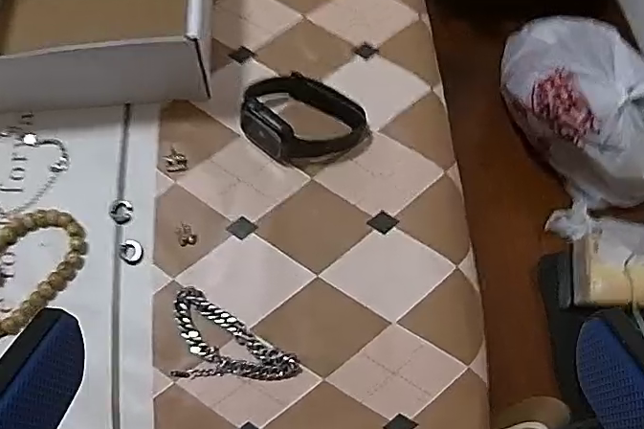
Find which of the black smartwatch located at (263,126) and the box located at (82,5) lies farther from the camera.
=> box
From this photo, how wide is the black smartwatch located at (263,126)? (Unit: cm)
=> 7.5
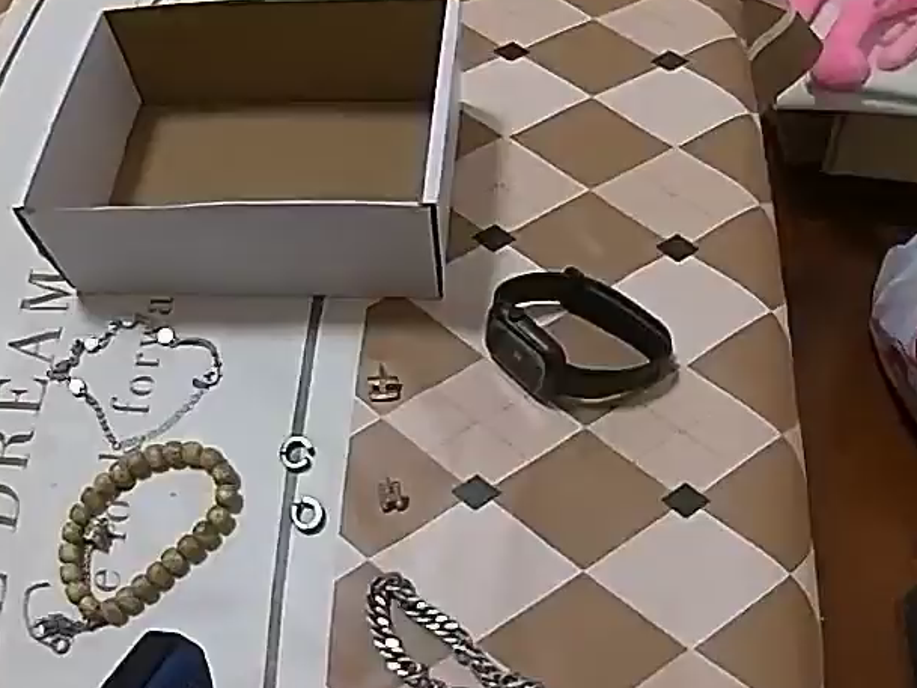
Find which of the checkered cloth located at (637,544) and the white cardboard box located at (252,142) lies farther from the camera.
=> white cardboard box
From this photo, how wide is the black watch located at (520,347)? (Unit: cm)
=> 7.7
